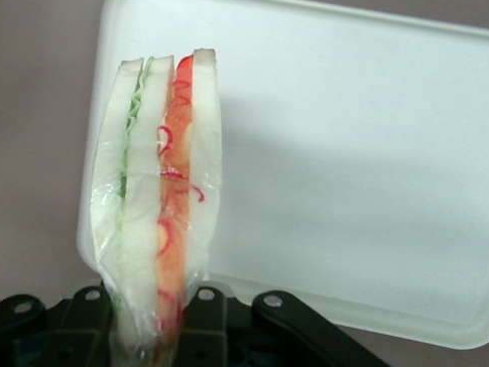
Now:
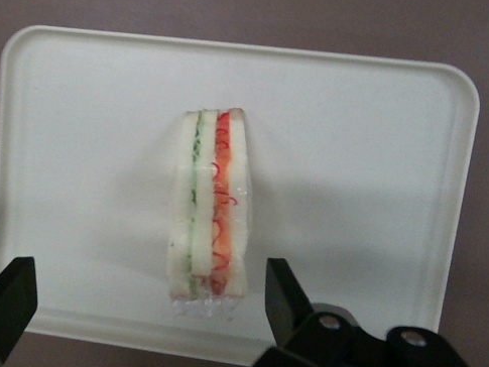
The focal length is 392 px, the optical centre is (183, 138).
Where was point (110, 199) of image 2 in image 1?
hidden
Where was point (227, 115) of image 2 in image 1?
moved
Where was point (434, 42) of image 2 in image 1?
out of view
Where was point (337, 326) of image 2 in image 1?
on the gripper
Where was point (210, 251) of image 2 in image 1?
moved
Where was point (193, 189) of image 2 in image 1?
moved
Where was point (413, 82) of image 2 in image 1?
out of view
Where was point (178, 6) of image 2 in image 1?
out of view
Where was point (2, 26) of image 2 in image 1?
out of view
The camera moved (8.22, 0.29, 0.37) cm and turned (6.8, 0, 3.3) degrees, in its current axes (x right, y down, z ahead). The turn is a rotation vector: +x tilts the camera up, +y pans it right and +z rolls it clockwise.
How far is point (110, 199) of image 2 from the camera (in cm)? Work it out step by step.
In image 1: hidden, so can't triangulate
Estimated depth ≈ 33.1 cm
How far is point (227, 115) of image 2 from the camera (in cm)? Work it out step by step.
In image 1: it moved, so can't triangulate
Estimated depth ≈ 30.6 cm
